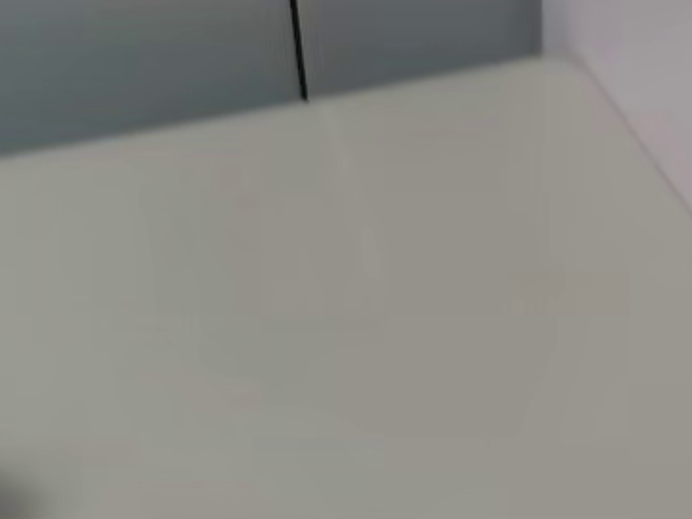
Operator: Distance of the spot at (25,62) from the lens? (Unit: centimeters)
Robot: 73.8
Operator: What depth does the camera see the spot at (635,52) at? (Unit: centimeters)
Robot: 63.7
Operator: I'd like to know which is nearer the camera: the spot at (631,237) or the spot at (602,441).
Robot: spot at (602,441)
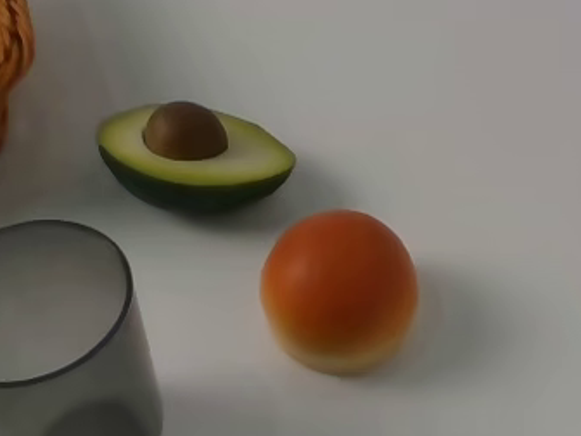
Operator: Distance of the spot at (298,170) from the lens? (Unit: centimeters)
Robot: 52.8
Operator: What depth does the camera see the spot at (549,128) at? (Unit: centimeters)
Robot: 53.8
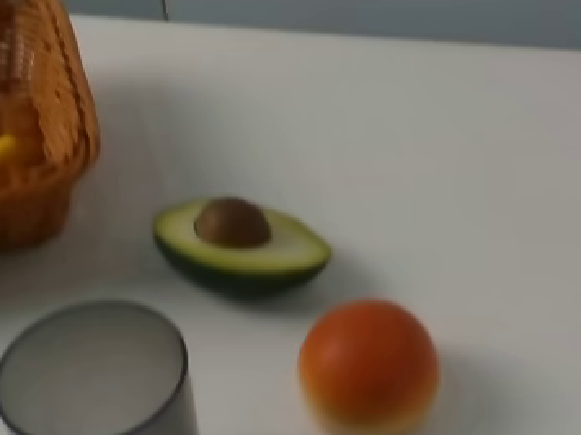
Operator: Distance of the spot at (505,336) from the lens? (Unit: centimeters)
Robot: 50.5
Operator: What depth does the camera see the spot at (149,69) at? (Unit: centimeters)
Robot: 69.1
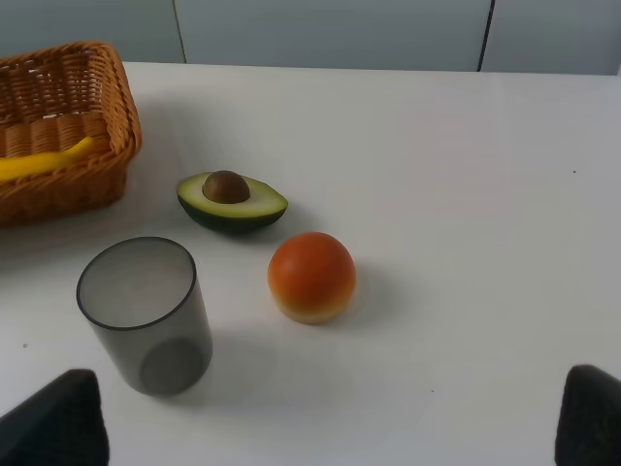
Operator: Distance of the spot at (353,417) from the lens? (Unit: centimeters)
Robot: 39.6
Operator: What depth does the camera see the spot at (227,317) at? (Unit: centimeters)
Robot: 45.0
